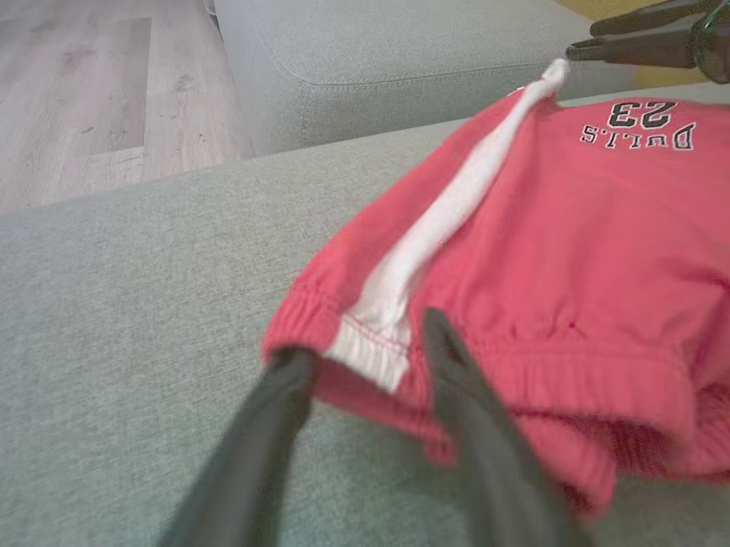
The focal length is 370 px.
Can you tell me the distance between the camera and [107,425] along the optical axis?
12.0cm

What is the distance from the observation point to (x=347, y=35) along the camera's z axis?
18.38 inches

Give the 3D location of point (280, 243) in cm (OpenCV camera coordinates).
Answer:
(-4.1, -1.4, 18.1)

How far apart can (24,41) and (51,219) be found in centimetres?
198.1

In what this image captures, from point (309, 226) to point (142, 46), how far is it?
1.703 meters

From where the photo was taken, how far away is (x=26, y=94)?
1152mm

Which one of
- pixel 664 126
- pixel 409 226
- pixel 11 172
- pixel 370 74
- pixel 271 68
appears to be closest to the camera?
pixel 409 226

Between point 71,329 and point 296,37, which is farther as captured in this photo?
point 296,37

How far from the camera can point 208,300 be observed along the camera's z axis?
156 millimetres

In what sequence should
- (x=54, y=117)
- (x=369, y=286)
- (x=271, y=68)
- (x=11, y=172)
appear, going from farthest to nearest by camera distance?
(x=54, y=117), (x=11, y=172), (x=271, y=68), (x=369, y=286)

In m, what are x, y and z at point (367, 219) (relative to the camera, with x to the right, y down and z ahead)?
(0.001, -0.020, 0.138)

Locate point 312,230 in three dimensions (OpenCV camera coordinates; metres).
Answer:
(-0.026, -0.021, 0.188)

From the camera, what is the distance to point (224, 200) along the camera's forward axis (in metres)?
0.215

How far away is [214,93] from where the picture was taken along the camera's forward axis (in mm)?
1160

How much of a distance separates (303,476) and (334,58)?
45.7 centimetres

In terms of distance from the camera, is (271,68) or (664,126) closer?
(664,126)

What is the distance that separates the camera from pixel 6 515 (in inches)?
4.00

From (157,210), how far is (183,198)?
0.016 metres

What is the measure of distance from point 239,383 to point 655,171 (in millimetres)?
218

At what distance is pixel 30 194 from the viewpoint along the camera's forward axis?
0.809 m

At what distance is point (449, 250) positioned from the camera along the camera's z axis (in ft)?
0.456

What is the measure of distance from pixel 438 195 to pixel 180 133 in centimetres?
103.6

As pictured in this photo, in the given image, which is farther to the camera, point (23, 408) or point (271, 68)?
point (271, 68)
